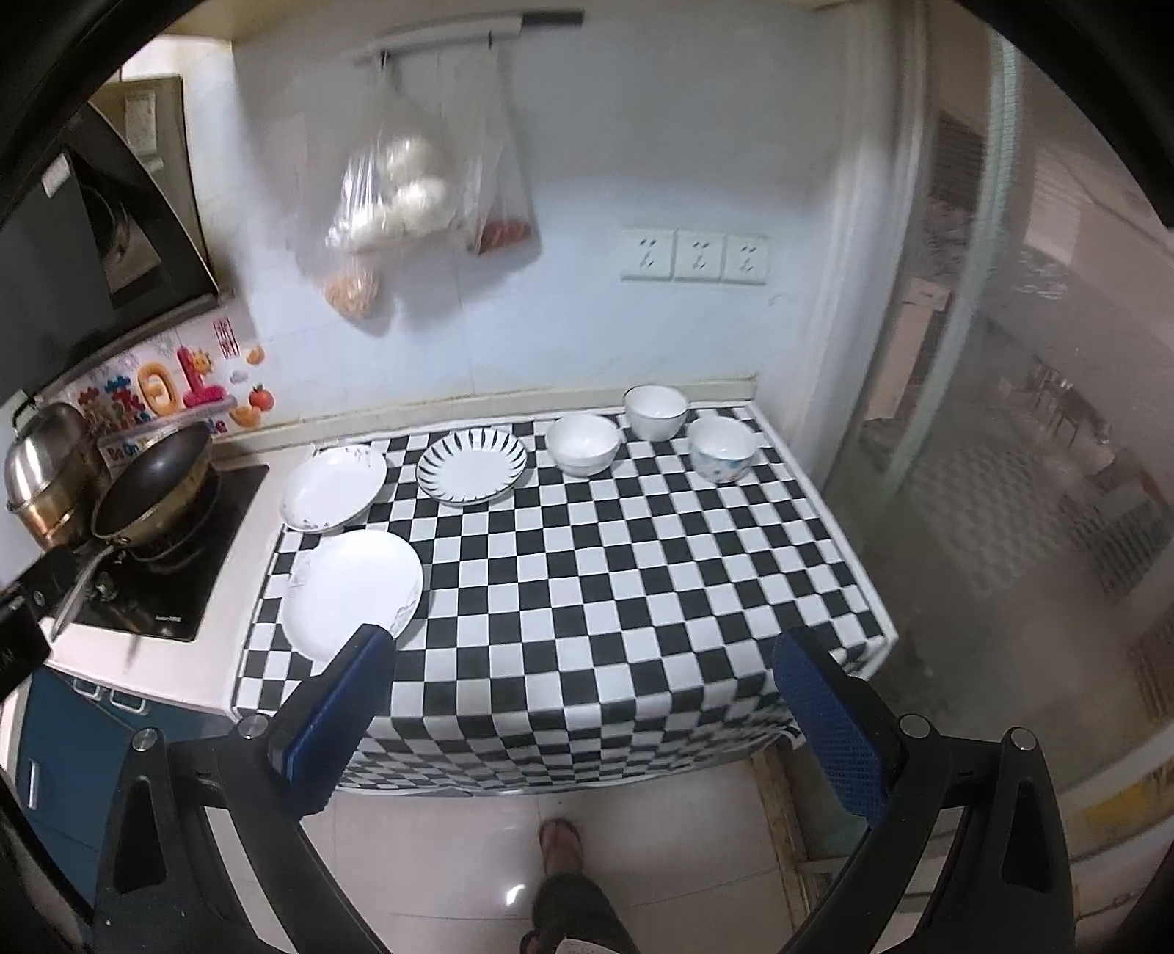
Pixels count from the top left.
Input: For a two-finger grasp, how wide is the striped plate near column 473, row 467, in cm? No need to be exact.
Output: Around 20 cm, I'd say.
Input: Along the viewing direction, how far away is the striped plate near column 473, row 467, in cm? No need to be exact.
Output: Maybe 78 cm.
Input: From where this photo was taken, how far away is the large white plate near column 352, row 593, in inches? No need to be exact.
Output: About 23 in.
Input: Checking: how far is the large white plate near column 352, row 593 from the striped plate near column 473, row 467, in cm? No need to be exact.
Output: They're about 31 cm apart.
